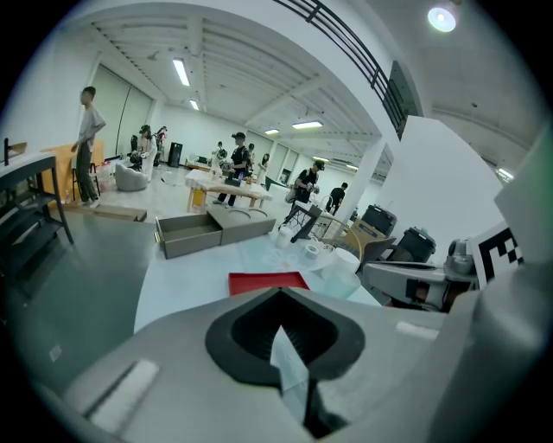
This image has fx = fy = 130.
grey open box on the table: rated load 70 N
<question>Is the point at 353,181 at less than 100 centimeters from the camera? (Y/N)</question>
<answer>N</answer>
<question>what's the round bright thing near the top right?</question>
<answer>A ceiling light</answer>
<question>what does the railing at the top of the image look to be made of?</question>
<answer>Dark-painted metal</answer>
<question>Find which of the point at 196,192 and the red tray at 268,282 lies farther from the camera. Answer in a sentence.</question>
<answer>Of the point at 196,192 and the red tray at 268,282, the one sitting further away is the point at 196,192.</answer>
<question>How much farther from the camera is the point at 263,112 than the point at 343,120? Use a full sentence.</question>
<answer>The depth of the point at 263,112 minus the depth of the point at 343,120 comes out to 76 centimeters.</answer>
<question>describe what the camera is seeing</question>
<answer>A fisheye view of a white-walled indoor workspace, with a table holding a grey open box and a red tray up close and several people standing around tables in the background.</answer>
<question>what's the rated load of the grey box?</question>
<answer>The grey box is rated for 70 N.</answer>
